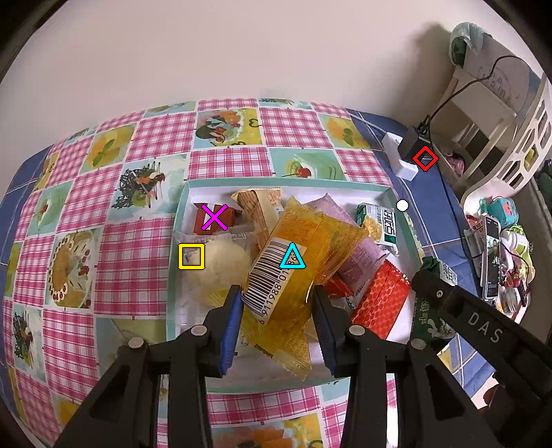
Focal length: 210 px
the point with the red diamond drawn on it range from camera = 0.412 m
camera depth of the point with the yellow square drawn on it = 0.167 m
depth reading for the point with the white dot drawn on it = 0.315 m
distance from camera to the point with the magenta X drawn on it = 0.223 m
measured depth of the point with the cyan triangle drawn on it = 0.109 m
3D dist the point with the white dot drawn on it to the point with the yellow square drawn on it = 0.331 m
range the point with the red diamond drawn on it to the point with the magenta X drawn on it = 0.515 m
